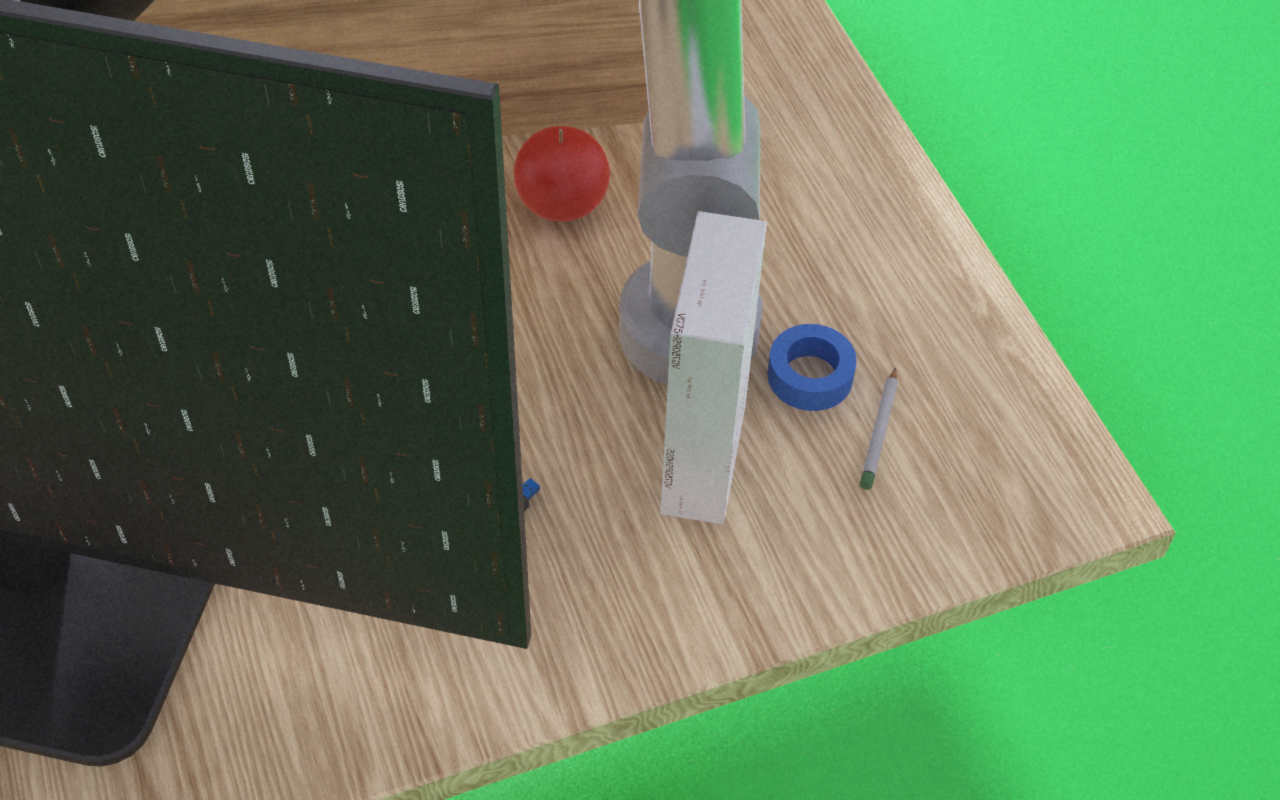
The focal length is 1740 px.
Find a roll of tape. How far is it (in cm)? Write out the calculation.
Location: (806, 387)
Opposite edges: (769, 360), (854, 374)
Size in pixels = √((854 - 769)² + (374 - 360)²) = 86 px
Physical size ≈ 5.2 cm
Distance from the camera = focal length · physical size / size in pixels = 1740 · 5.2 / 86 = 105.2 cm
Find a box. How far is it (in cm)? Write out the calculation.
Location: (710, 365)
Opposite edges: (669, 363), (748, 372)
Size in pixels = √((748 - 669)² + (372 - 363)²) = 80 px
Physical size ≈ 4.1 cm
Distance from the camera = focal length · physical size / size in pixels = 1740 · 4.1 / 80 = 89.2 cm
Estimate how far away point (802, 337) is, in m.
1.06
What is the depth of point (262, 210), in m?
0.64
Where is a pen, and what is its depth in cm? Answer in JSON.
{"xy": [879, 431], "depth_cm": 103.7}
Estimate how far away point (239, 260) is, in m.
0.67
